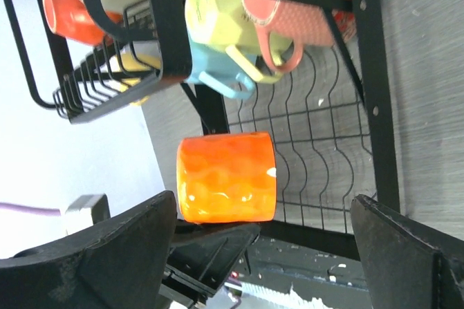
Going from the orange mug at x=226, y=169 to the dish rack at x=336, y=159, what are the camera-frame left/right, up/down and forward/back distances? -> 12.3 centimetres to the right, 1.0 centimetres up, 11.8 centimetres forward
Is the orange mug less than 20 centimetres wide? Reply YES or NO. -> YES
